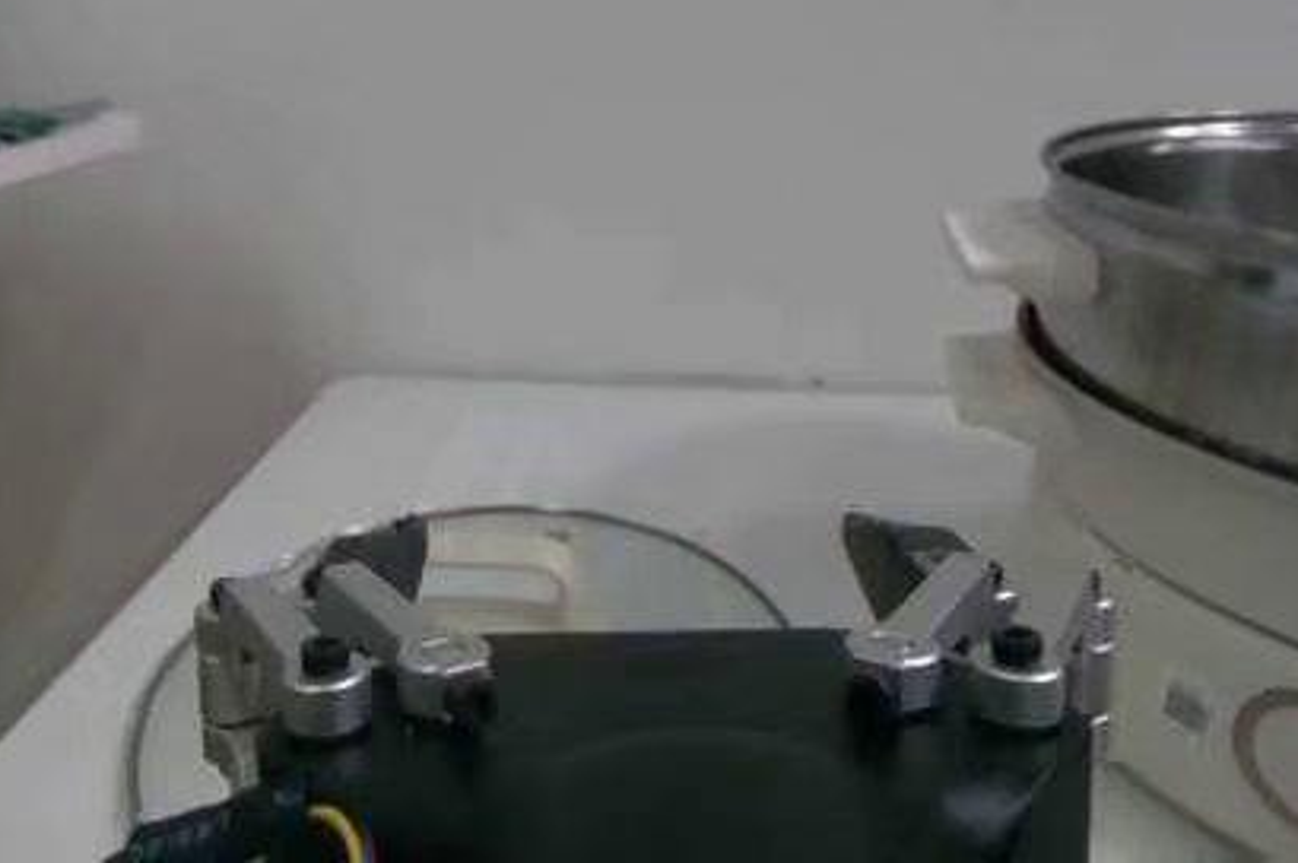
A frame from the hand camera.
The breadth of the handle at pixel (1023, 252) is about 4.6 cm.
